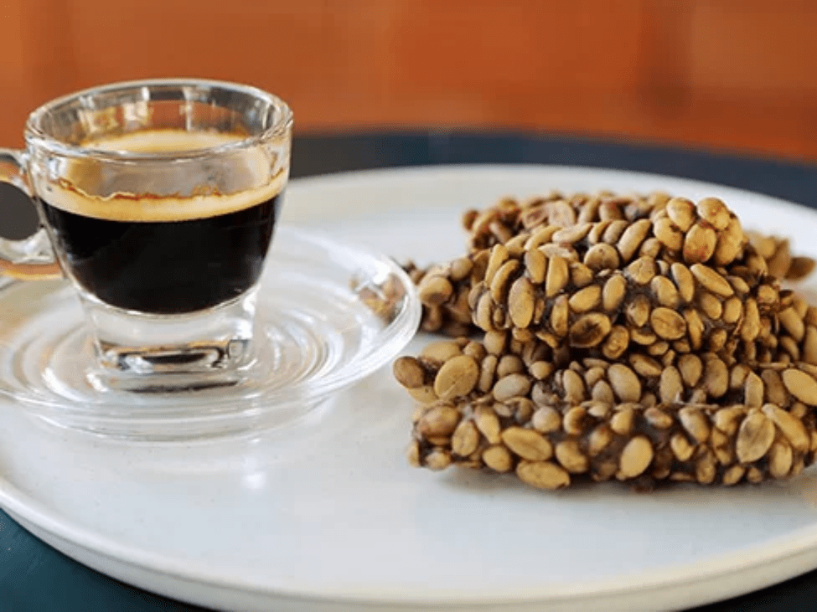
bigger one among the light brown coffee bean at pixel column 527, row 444 and the glass cup base at pixel column 171, row 347:
the glass cup base
the glass cup base at pixel column 171, row 347 camera range:
20 in
the light brown coffee bean at pixel column 527, row 444 → the glass cup base at pixel column 171, row 347 length:
4 in
